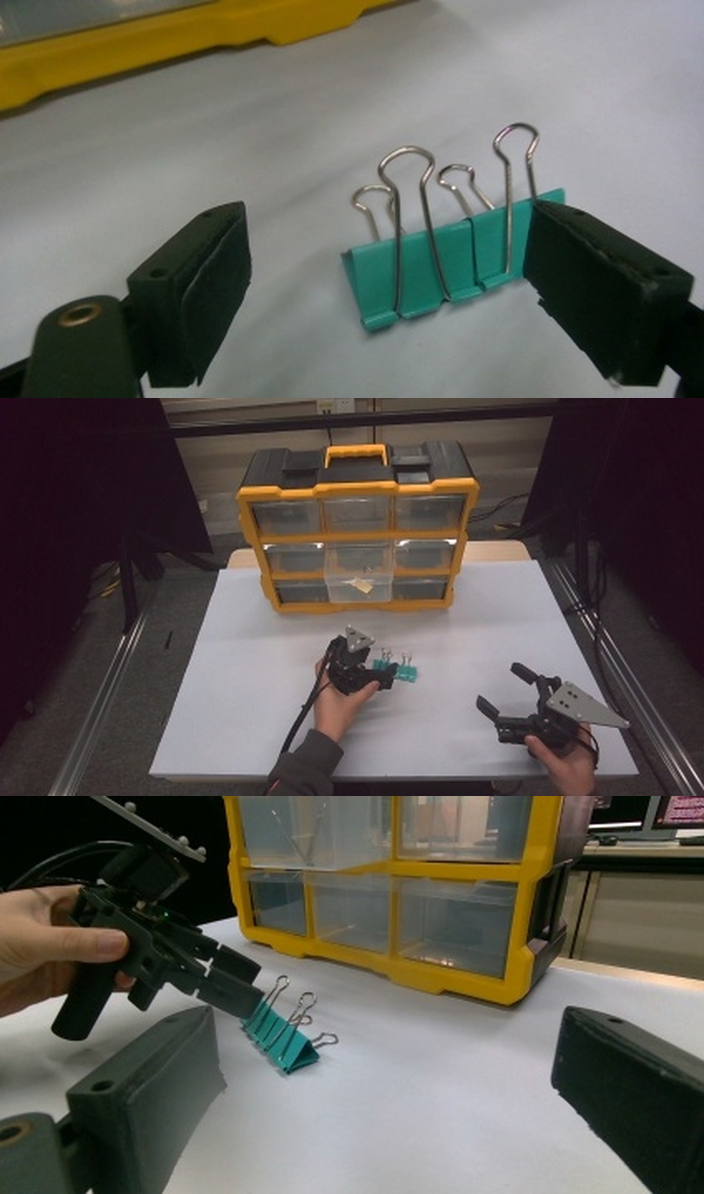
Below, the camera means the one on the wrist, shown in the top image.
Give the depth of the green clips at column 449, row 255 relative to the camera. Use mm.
122 mm
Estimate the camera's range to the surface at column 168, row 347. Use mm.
63 mm
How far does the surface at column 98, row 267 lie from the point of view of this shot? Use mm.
122 mm
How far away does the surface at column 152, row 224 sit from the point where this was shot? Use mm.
133 mm
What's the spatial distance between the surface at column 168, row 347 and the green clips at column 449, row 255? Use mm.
88 mm
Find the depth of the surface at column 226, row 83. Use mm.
180 mm
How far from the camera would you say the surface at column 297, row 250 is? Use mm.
133 mm
